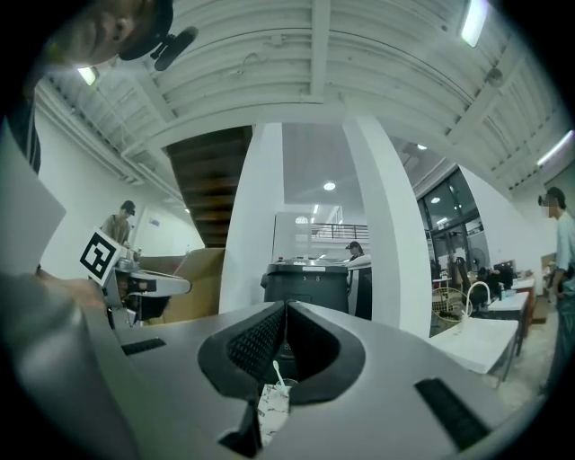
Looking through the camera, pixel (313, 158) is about 15.2 feet away.
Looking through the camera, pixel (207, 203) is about 6.2 feet away.
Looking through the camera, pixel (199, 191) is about 6.0 feet away.
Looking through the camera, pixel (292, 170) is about 16.8 feet away.
